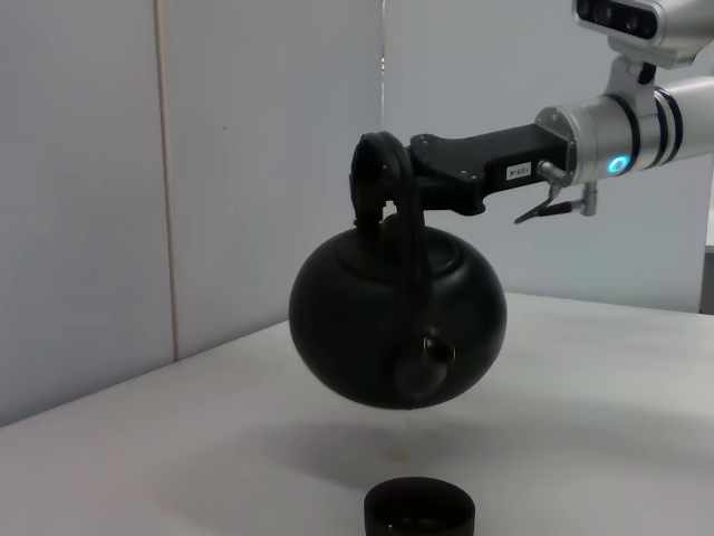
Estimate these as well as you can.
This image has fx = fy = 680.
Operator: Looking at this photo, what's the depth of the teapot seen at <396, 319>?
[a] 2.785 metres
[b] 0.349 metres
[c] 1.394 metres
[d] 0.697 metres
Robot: b
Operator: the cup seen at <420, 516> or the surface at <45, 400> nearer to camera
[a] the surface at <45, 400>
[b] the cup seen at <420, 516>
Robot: b
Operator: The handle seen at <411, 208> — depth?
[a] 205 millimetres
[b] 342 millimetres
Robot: b
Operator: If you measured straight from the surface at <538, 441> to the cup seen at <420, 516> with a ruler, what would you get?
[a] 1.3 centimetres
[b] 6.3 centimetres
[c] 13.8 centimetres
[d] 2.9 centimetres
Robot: c
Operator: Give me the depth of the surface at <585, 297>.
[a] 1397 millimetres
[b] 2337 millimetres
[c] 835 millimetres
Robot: c
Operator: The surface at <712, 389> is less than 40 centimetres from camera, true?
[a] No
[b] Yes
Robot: a
